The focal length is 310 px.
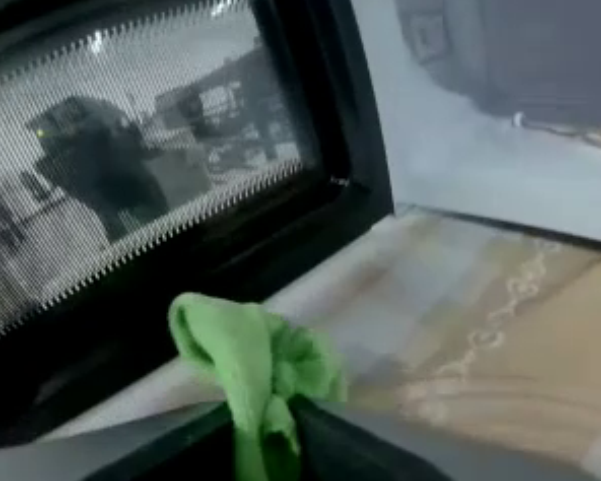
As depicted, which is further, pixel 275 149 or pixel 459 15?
pixel 459 15

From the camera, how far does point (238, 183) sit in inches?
7.04

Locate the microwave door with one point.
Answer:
[84, 143]

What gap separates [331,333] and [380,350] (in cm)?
3.0

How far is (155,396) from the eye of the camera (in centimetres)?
14.7

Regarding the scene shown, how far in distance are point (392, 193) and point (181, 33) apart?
18.1 cm

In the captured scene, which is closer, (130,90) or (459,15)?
(130,90)

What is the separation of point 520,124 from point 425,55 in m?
0.117

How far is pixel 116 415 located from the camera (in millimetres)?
137

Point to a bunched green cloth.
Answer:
(250, 356)

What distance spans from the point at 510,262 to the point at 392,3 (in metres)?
0.183

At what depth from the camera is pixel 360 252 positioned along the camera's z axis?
8.87 inches

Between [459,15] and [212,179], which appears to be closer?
[212,179]

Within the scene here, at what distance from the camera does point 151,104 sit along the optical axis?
5.54 inches

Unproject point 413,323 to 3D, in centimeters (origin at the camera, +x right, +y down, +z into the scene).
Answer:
(6.2, 4.5, 16.1)

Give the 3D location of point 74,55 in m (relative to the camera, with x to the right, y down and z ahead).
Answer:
(-0.107, -0.091, 0.111)

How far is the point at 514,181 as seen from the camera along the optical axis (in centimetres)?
17.6

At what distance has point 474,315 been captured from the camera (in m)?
0.153

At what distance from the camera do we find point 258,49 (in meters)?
0.162
